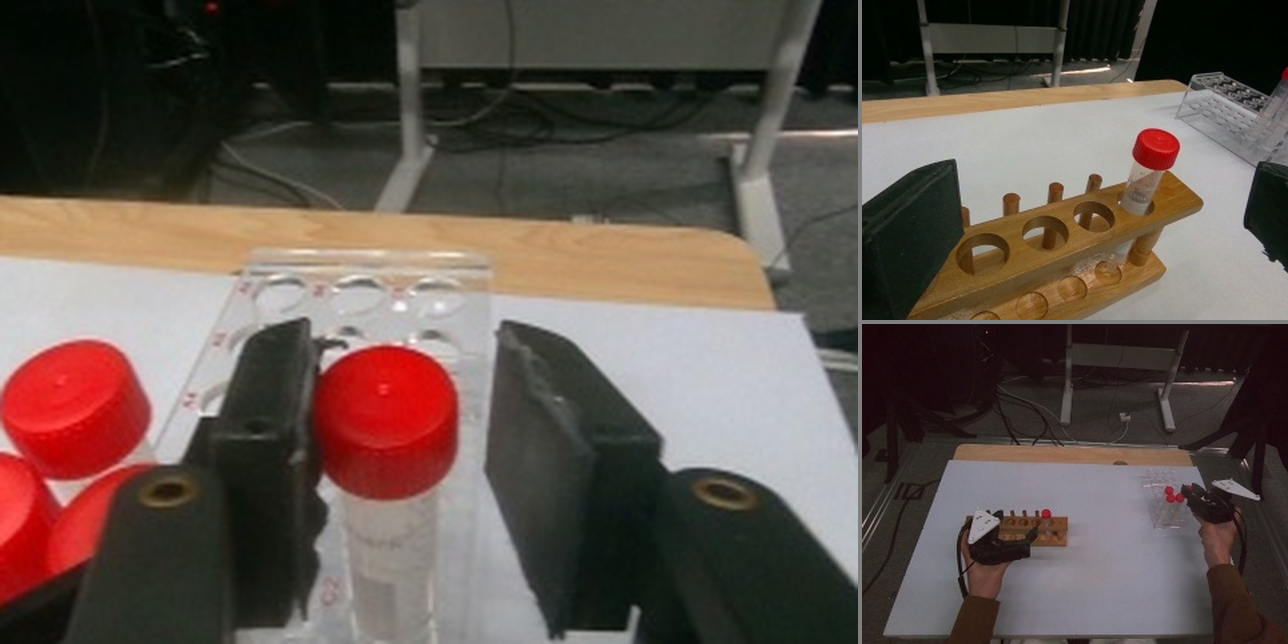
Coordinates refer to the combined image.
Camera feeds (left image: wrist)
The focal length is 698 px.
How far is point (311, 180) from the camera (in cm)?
175.4
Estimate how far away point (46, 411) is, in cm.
10.0
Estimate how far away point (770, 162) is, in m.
1.429
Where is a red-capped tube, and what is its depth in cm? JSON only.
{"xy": [386, 421], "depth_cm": 8.3}
